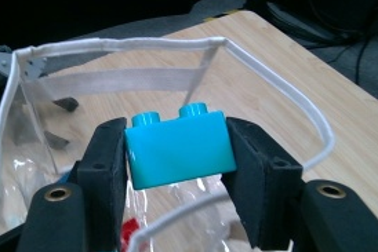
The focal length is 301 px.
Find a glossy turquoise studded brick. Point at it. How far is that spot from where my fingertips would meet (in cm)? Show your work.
Where the fingertips would meet: pixel (173, 137), depth ≈ 11.2 cm
Glossy turquoise studded brick: pixel (178, 147), depth ≈ 9.1 cm
Ahead = object depth − fingertip depth = 9.1 − 11.2 = -2.1 cm
Right of the fingertips ≈ 0.0 cm
Down from the fingertips ≈ 0.2 cm
Distance = √(ahead² + right² + down²) = √((-2.1)² + 0.0² + 0.2²) = 2.1 cm
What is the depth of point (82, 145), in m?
0.45
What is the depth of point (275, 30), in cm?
61.1
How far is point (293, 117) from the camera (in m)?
0.47
